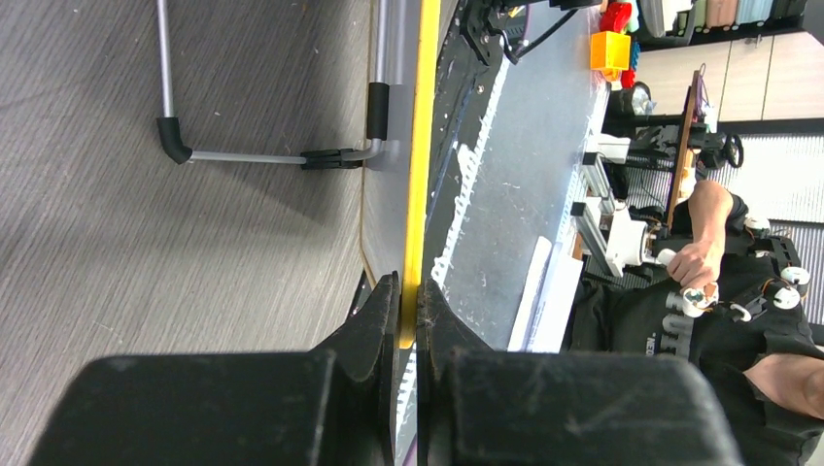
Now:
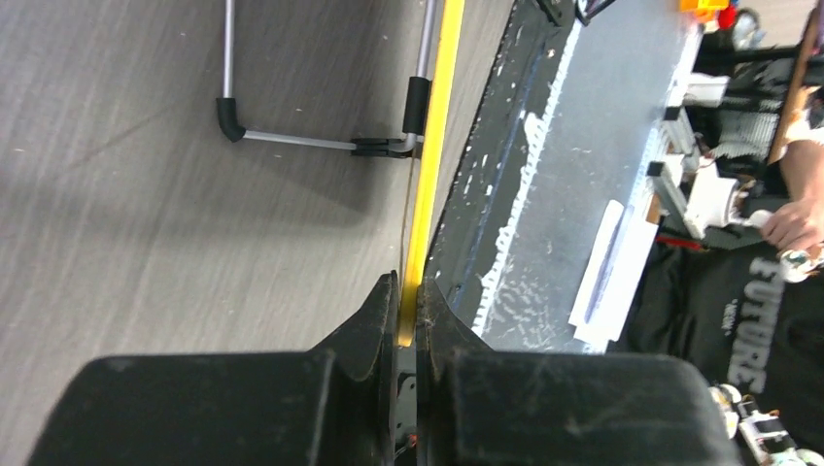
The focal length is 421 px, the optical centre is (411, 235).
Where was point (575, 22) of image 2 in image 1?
[503, 63]
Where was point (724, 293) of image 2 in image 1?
[644, 328]
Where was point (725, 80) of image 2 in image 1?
[628, 140]
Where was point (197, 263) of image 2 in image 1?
[78, 280]
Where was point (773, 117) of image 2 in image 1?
[668, 175]
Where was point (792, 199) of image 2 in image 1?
[692, 240]
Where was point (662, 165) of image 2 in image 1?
[584, 205]
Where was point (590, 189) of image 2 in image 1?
[520, 224]
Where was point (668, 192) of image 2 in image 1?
[590, 232]
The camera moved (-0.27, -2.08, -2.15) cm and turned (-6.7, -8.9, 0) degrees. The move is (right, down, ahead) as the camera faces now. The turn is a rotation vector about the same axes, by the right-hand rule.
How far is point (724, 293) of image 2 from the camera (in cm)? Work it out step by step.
In image 1: (644, 328)
Lens distortion: small
With the camera's turn undone = (644, 328) rotated by (6.7, 8.9, 0) degrees = (732, 284)
Shift in y = 284 - 293 = -9 px, too small to triangulate
Depth ≈ 97.0 cm
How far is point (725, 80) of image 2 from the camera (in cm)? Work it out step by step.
In image 1: (628, 140)
Lens distortion: small
With the camera's turn undone = (628, 140) rotated by (6.7, 8.9, 0) degrees = (729, 74)
Shift in y = 74 - 80 = -6 px, too small to triangulate
Depth ≈ 301.2 cm
